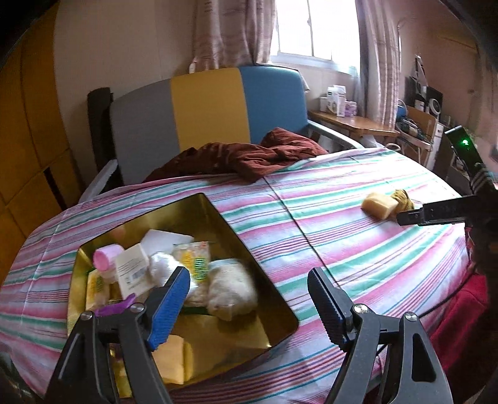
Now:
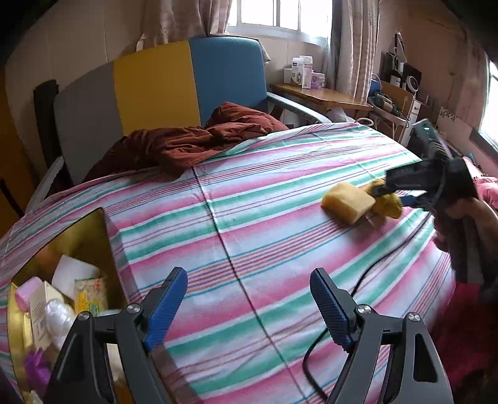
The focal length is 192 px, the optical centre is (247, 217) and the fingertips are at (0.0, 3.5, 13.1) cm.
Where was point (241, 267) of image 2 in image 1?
[313, 240]
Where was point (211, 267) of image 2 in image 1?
[292, 239]
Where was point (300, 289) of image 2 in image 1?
[352, 255]
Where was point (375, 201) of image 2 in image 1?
[398, 203]
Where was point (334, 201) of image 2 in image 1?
[370, 203]
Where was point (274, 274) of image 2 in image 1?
[335, 245]
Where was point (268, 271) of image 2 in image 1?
[330, 244]
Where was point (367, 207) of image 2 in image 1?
[393, 207]
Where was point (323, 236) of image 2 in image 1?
[364, 226]
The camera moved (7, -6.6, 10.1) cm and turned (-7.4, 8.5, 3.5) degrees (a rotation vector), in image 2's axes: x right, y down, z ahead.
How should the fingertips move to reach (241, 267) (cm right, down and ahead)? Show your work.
In image 1: (313, 240)
Lens distortion: small
With the camera's turn undone = (313, 240) rotated by (7.4, -8.5, -3.5) degrees = (283, 212)
Parallax in y = 212 − 267 = -55 px
Pixels from centre = 212 − 217 = -5 px
Depth = (focal length × move down − pixels from centre × move ahead) / parallax = (192 × (-6.6) − (-5) × 10.1) / (-55) = (-1267.2 − (-50.5)) / (-55) = -1216.7 / (-55) = 22.1 cm
Right of the camera ≈ -0.8 cm
Down from the camera ≈ 5.9 cm
From the fingertips = (right, down, depth) − fingertips = (-0.8, 5.9, 22.1) − (0.0, 3.5, 13.1) = (-0.8, 2.4, 9.0) cm
Is that point where the fingertips would close? no
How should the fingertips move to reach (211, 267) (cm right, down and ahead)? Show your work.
In image 1: (292, 239)
Lens distortion: small
With the camera's turn undone = (292, 239) rotated by (7.4, -8.5, -3.5) degrees = (263, 212)
Parallax in y = 212 − 267 = -55 px
Pixels from centre = 212 − 217 = -5 px
Depth = (focal length × move down − pixels from centre × move ahead) / parallax = (192 × (-6.6) − (-5) × 10.1) / (-55) = (-1267.2 − (-50.5)) / (-55) = -1216.7 / (-55) = 22.1 cm
Right of the camera ≈ -4.3 cm
Down from the camera ≈ 6.0 cm
From the fingertips = (right, down, depth) − fingertips = (-4.3, 6.0, 22.1) − (0.0, 3.5, 13.1) = (-4.3, 2.5, 9.0) cm
Is that point where the fingertips would close? no
